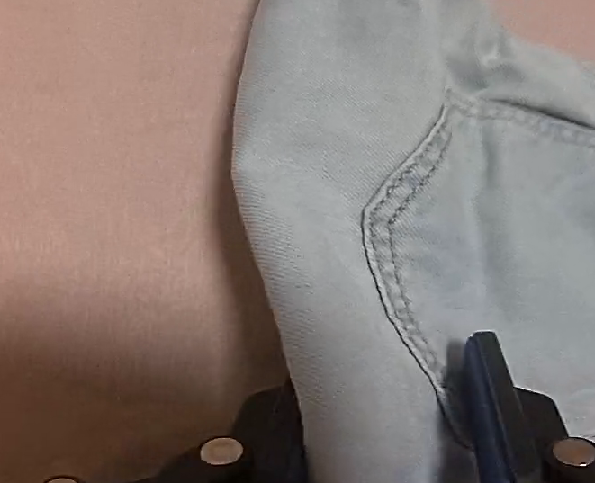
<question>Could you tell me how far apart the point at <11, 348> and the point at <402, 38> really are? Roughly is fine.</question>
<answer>144 mm</answer>
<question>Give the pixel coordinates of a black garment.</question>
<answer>This photo doesn't show any black garment.</answer>
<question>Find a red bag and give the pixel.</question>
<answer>This image doesn't seem to have a red bag in it.</answer>
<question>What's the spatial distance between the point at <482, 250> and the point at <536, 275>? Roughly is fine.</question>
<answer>19 mm</answer>
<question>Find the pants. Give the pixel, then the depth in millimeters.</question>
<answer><527, 237>, 153 mm</answer>
